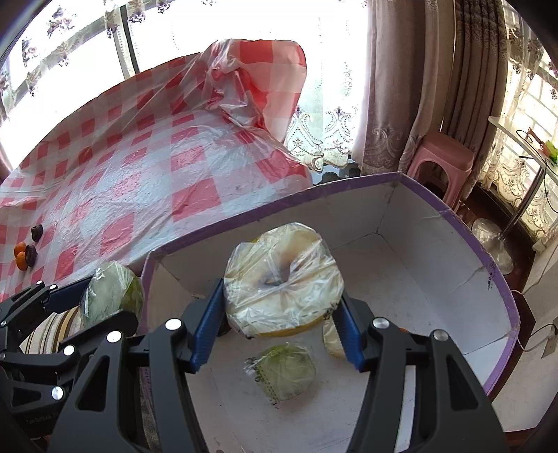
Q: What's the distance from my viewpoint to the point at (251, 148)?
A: The camera is 28.7 centimetres from the point at (251, 148).
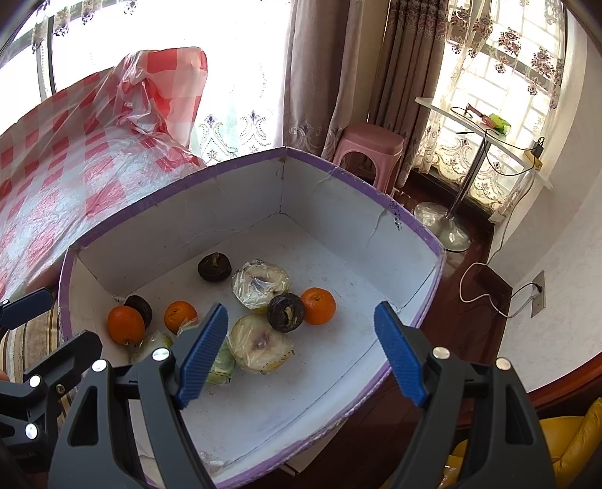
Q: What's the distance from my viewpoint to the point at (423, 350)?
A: The camera is 7.3 centimetres from the point at (423, 350).
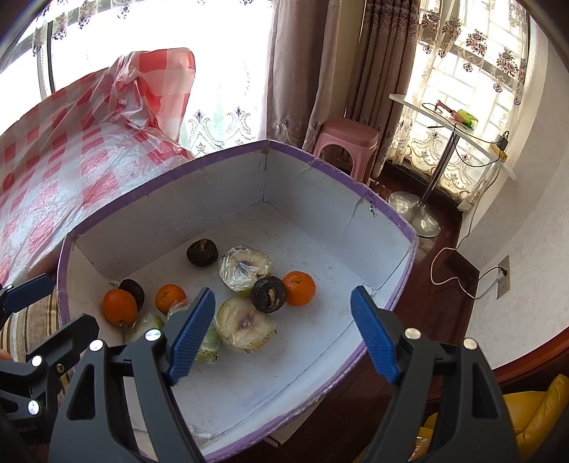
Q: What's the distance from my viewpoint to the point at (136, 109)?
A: The camera is 28.9 centimetres from the point at (136, 109).
